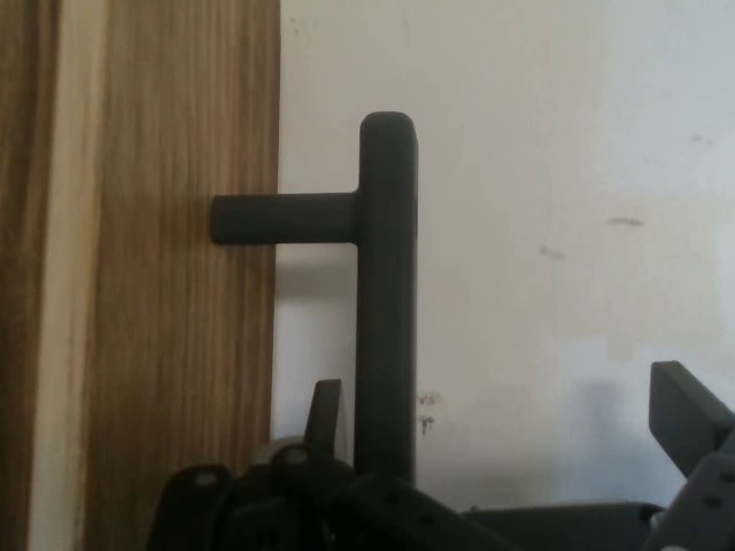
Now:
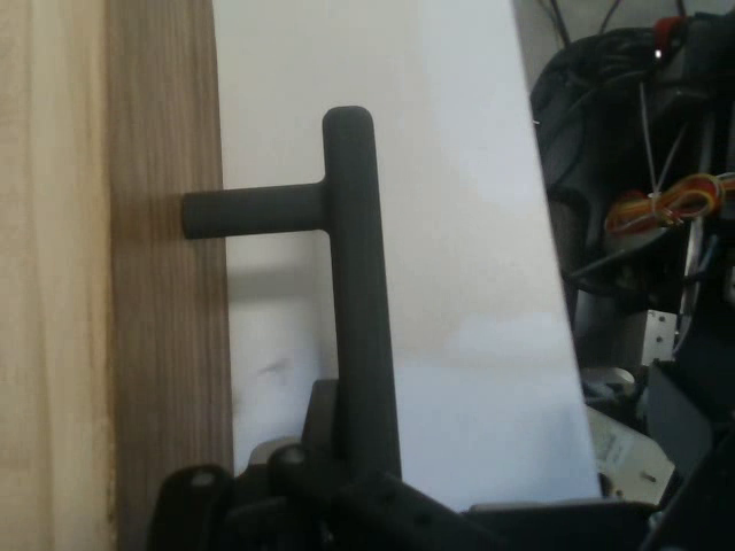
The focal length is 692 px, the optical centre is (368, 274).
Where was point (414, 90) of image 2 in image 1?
out of view
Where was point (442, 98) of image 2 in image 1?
out of view
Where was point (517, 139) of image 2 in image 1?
out of view
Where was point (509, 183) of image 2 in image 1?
out of view
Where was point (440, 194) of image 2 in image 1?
out of view
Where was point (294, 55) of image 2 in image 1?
out of view
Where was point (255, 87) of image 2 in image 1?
out of view
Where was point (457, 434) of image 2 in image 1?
out of view
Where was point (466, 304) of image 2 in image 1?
out of view
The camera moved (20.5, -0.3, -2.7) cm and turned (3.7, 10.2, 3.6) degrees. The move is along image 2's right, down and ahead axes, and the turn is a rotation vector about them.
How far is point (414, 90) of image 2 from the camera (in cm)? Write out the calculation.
Same point in image 1: out of view, so can't triangulate
Depth by eye ≈ 27.0 cm
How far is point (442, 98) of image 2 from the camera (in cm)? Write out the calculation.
Same point in image 1: out of view, so can't triangulate
Depth by eye ≈ 26.9 cm
